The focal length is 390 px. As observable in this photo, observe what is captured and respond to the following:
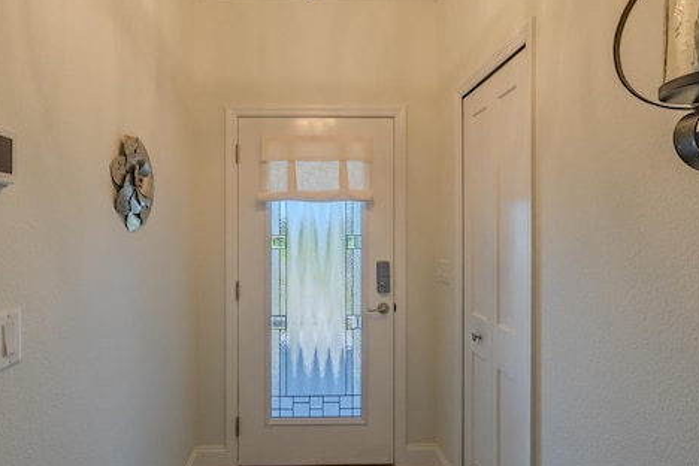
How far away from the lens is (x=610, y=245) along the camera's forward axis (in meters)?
1.03

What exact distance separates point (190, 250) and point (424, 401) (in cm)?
164

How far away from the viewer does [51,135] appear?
0.95m

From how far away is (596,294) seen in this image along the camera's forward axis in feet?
3.50

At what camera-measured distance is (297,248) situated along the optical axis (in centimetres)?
230

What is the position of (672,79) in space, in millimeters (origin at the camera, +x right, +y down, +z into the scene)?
(557, -265, 719)

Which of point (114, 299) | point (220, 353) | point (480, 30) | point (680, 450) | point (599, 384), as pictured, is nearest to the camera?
point (680, 450)

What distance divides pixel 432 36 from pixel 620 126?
5.48ft

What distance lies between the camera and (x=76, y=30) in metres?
1.08

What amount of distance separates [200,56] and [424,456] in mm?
2691

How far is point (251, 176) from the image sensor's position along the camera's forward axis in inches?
89.0

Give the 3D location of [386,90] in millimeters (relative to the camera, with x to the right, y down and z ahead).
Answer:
(207, -842, 2345)

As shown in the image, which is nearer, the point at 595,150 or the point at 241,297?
the point at 595,150

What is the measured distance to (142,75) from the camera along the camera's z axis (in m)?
1.55

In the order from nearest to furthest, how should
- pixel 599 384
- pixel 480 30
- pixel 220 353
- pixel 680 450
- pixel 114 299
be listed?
pixel 680 450, pixel 599 384, pixel 114 299, pixel 480 30, pixel 220 353

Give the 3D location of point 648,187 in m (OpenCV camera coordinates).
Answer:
(0.66, -0.10, 0.91)

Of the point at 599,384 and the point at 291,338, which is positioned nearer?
the point at 599,384

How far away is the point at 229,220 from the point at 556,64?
67.8 inches

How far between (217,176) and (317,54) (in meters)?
0.93

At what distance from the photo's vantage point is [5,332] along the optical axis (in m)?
0.78

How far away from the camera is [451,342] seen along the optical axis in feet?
6.82

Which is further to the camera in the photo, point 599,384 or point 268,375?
point 268,375

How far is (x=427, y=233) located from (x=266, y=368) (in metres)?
1.24
